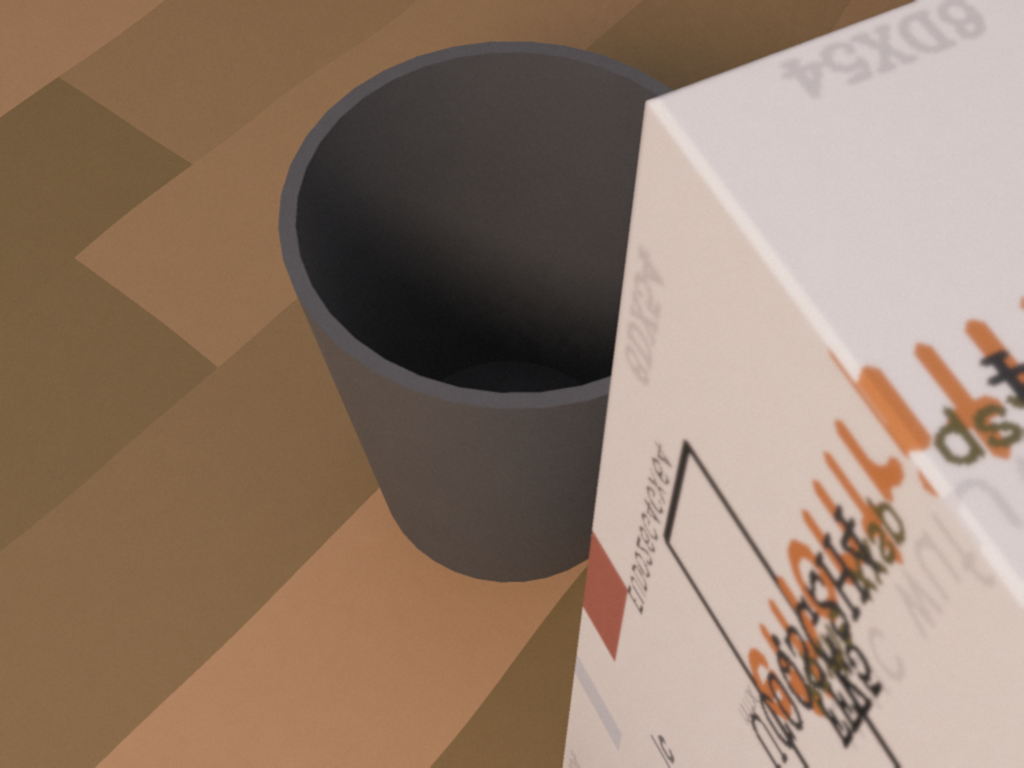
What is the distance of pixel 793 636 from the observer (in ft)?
0.507

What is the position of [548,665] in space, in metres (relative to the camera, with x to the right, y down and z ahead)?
(0.008, 0.059, 0.313)

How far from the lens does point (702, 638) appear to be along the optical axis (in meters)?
0.182

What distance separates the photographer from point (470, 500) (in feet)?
0.918

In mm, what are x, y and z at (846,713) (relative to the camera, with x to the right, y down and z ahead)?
(33, 33, 149)

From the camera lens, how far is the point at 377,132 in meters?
0.284

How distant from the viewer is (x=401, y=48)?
0.409m

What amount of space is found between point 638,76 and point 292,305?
0.389 ft

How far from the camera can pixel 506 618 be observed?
1.044 feet

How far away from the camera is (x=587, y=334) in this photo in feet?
1.094

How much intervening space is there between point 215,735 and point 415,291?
0.330 feet

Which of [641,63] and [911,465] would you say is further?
[641,63]

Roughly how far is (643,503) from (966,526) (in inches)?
2.84

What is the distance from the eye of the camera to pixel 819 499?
0.136 metres

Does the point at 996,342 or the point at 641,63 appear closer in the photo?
the point at 996,342

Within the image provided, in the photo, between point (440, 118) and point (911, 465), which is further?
point (440, 118)
